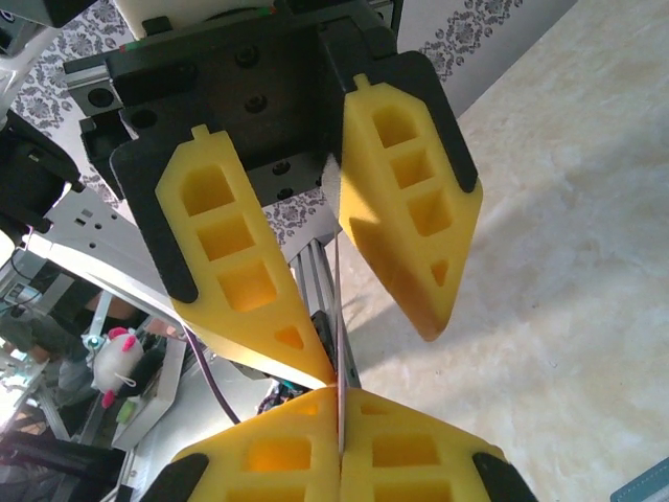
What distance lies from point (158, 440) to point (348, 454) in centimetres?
85.0

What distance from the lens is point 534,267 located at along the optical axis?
1.243 feet

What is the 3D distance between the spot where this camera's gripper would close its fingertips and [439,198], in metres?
0.058

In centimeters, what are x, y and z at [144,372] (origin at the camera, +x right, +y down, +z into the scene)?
(-39.0, 24.1, 84.0)

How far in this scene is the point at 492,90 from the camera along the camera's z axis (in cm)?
62.3

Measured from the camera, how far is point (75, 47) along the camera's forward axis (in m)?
0.534

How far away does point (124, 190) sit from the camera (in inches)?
3.58

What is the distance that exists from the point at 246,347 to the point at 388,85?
0.074 m

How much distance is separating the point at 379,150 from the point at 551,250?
333 millimetres

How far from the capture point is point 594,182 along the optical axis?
1.258ft

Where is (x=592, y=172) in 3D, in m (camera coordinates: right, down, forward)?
(0.248, -0.080, 0.393)

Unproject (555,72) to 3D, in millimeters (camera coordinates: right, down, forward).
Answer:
(288, -238, 531)

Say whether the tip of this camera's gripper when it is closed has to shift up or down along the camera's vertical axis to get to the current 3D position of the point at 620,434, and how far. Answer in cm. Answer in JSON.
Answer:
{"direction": "down", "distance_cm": 7.7}

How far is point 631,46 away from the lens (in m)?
0.455

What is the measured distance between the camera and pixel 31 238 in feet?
1.135

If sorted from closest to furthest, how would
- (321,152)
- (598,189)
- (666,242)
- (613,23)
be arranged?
1. (321,152)
2. (666,242)
3. (598,189)
4. (613,23)

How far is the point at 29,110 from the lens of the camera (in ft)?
1.873

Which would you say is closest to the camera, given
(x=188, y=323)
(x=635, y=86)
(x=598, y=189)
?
(x=188, y=323)

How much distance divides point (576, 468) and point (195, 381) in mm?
702

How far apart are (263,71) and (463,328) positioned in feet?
1.124

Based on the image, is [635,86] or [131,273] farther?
[635,86]

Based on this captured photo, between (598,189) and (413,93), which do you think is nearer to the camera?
(413,93)

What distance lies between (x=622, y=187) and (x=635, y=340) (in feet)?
0.486

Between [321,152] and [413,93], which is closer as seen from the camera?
[413,93]

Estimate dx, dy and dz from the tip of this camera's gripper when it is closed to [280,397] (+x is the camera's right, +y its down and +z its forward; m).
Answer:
(-0.074, 0.157, 0.461)

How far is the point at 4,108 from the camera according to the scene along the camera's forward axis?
0.259m

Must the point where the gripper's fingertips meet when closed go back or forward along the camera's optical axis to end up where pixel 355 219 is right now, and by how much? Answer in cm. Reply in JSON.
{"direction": "forward", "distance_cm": 3.7}
